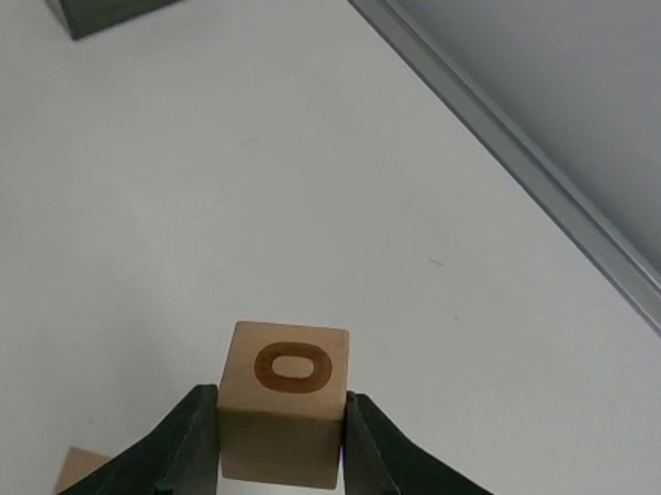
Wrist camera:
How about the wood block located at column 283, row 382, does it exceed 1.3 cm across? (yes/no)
yes
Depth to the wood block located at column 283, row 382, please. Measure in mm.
138 mm
